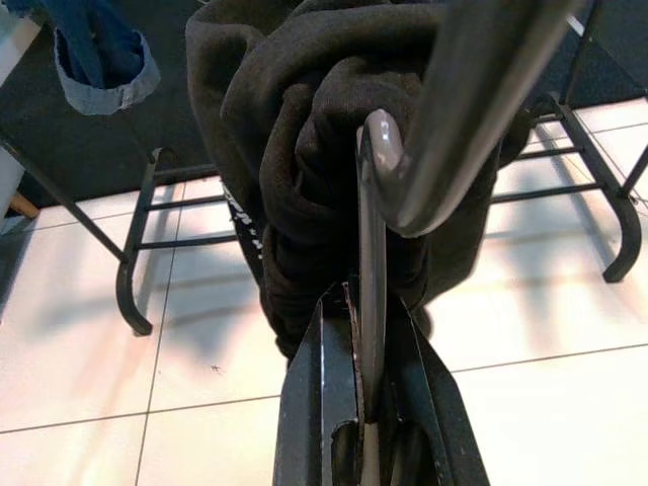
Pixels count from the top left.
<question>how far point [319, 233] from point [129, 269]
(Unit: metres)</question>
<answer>Around 0.84 metres.</answer>
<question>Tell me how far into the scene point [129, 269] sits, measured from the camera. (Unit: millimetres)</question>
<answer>Roughly 839 millimetres from the viewpoint.</answer>
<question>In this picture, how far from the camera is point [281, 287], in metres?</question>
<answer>0.12 metres, roughly.</answer>
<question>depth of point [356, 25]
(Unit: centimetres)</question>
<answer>Around 10 centimetres.</answer>
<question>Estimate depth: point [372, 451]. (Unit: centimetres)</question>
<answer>Maybe 7 centimetres.</answer>
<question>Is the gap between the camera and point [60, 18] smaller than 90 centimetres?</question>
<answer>Yes</answer>
